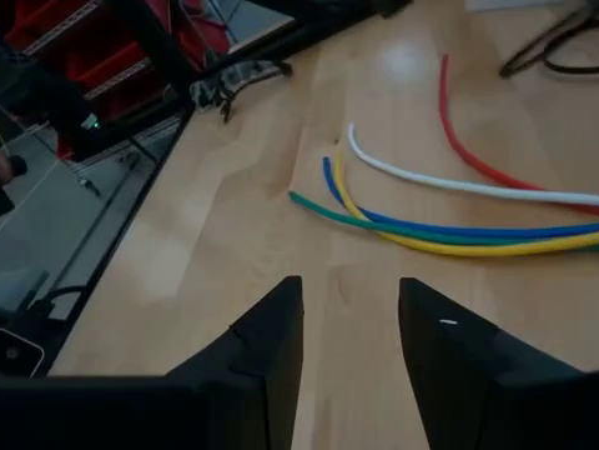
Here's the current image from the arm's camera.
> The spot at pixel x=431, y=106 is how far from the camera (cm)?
30.4 cm, roughly.
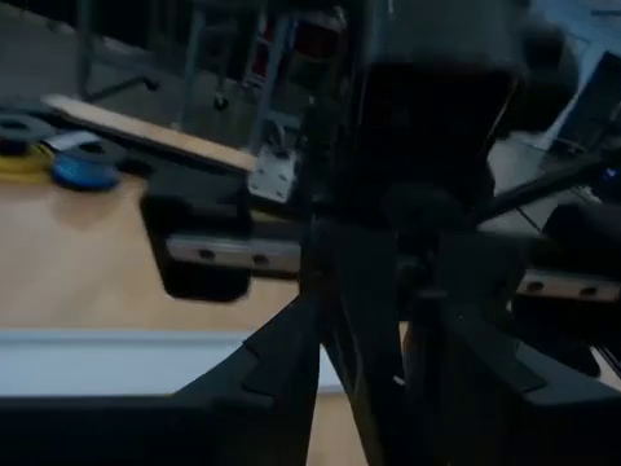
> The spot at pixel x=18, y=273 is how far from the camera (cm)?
30.9 cm, roughly.
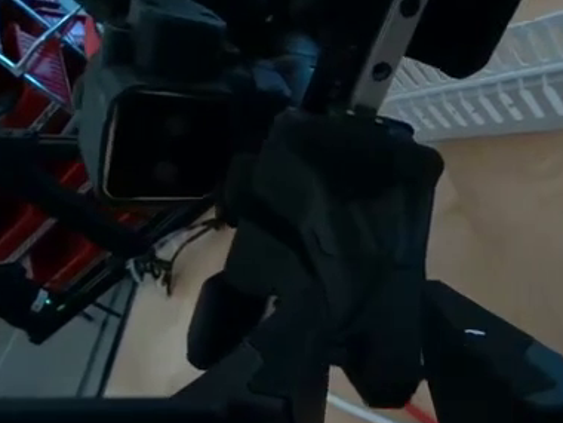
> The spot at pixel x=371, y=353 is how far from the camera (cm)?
12.1 cm, roughly.
